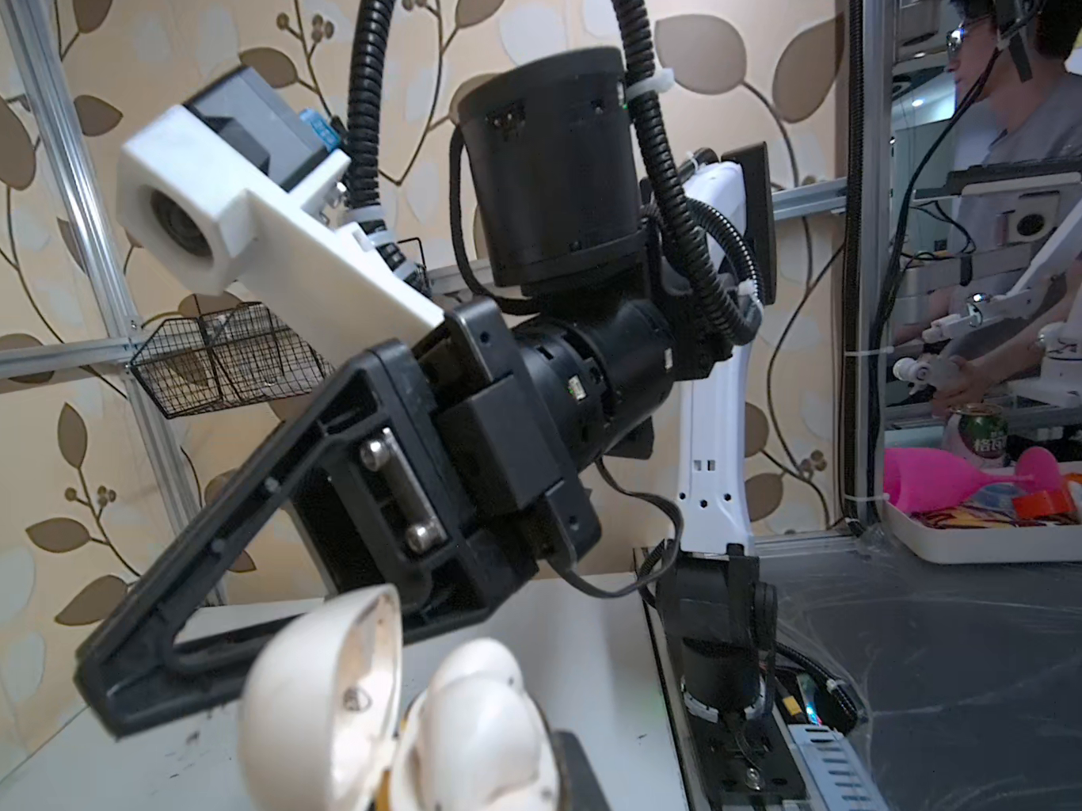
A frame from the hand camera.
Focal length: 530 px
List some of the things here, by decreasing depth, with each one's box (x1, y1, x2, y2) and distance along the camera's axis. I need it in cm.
- green can: [943, 403, 1008, 468]; 71.5 cm
- pink plastic object: [884, 447, 1062, 515]; 67.2 cm
- orange plastic object: [1012, 487, 1075, 520]; 60.8 cm

